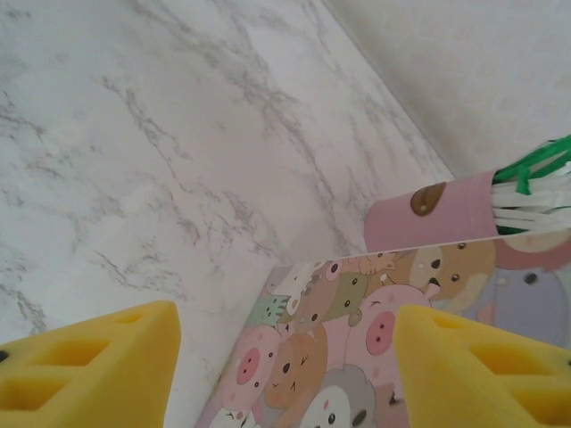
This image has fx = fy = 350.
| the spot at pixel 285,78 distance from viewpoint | 0.417 m |
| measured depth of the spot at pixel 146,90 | 0.310 m |
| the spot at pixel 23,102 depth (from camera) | 0.253 m |
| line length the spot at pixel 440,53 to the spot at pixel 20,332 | 0.569 m |
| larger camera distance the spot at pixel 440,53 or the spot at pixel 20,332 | the spot at pixel 440,53 |
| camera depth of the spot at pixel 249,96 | 0.378 m |
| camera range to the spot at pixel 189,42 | 0.346 m |
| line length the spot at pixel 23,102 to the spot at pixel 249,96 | 0.203 m |
